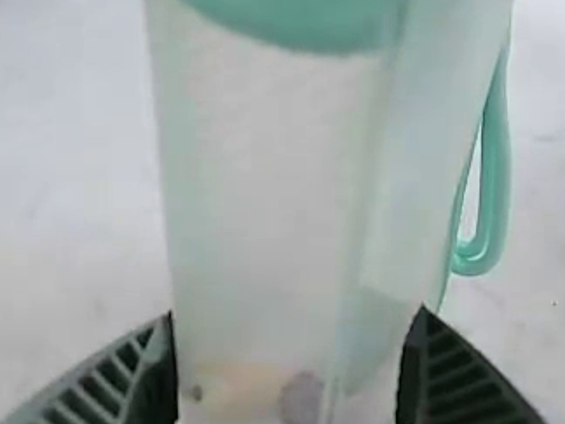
Between pixel (95,232) and pixel (70,16), the one that lies farther from the camera is pixel (70,16).
Measured in 3D, the distance from pixel (98,292) to pixel (494,278) is 0.141m.
The camera depth at pixel (494,278) is 0.279m.
Pixel (70,16) and pixel (95,232) are 0.155m apart.
Judging by eye, pixel (102,91) is 0.365m from the camera.
From the viewpoint of this photo, pixel (98,292) is 0.288m away.
